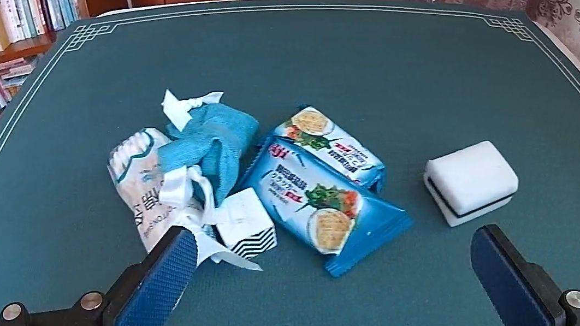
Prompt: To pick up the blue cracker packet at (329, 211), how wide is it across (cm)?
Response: 4.7 centimetres

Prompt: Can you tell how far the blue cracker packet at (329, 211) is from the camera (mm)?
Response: 193 millimetres

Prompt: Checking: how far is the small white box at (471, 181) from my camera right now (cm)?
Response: 21.5 centimetres

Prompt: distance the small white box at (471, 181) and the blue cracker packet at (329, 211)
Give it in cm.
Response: 10.0 centimetres

